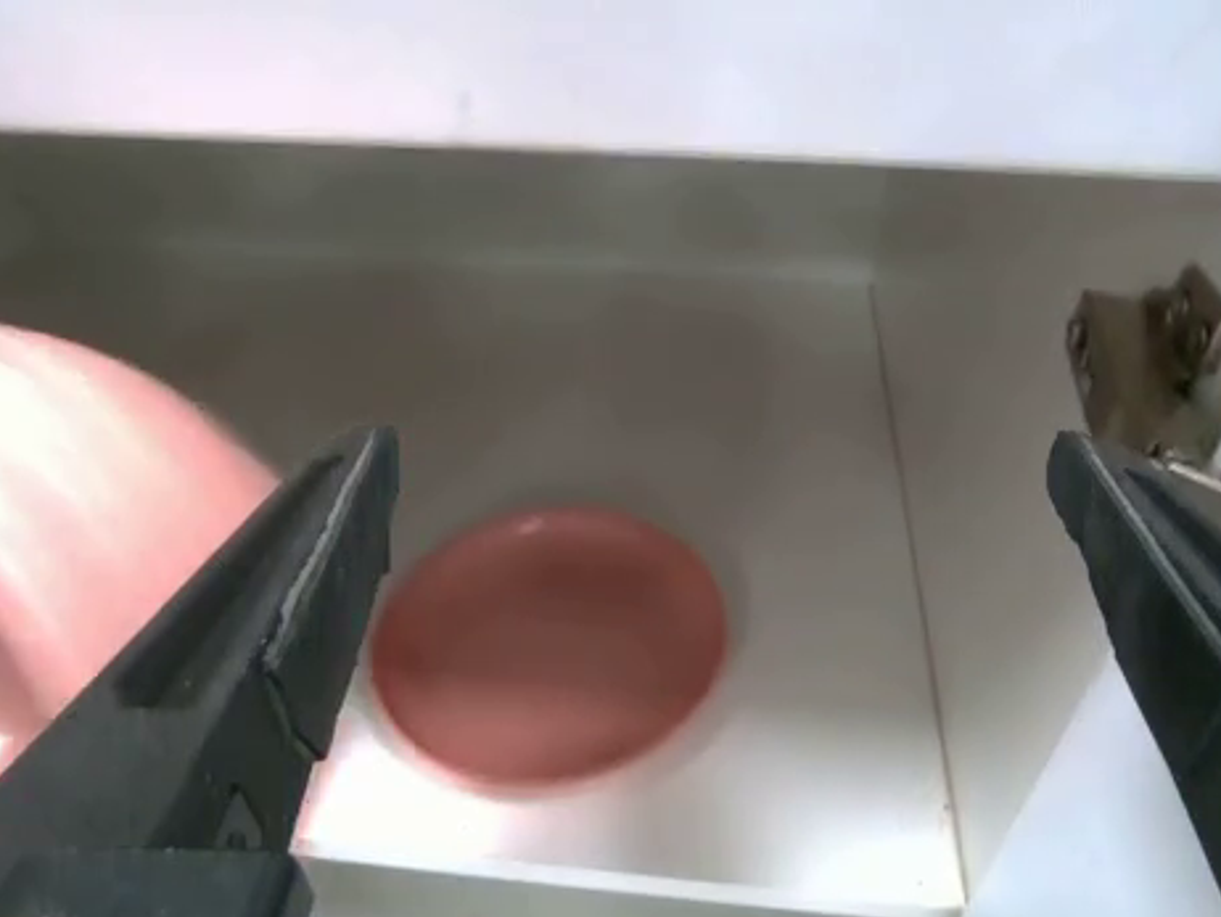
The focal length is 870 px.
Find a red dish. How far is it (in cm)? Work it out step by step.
Pixel: (553, 622)
Edge pixels: (394, 723), (703, 568)
Apparent size = sqrt((703 - 394)**2 + (723 - 568)**2) = 346 px
Real size ~ 16.5 cm
Depth = focal length * real size / apparent size = 870 * 16.5 / 346 = 41.5 cm
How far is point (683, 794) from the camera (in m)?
0.379
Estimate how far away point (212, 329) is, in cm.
65.5
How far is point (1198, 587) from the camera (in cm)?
9.4
